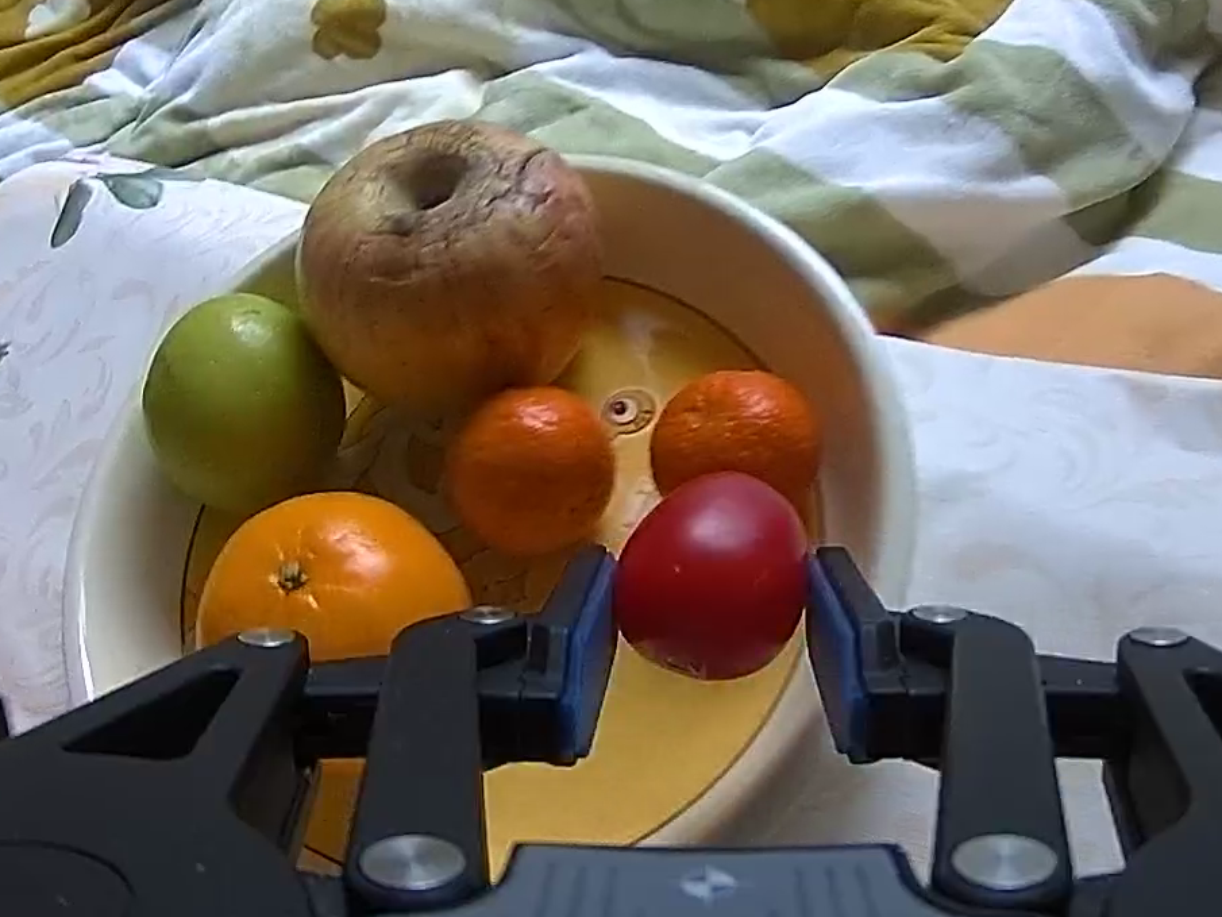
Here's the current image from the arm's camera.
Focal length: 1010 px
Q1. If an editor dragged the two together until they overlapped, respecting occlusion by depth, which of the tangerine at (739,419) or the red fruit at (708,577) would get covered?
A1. The tangerine

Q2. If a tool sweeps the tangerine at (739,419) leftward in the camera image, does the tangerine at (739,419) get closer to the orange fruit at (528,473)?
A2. Yes

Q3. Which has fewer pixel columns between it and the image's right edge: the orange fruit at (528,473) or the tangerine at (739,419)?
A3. The tangerine

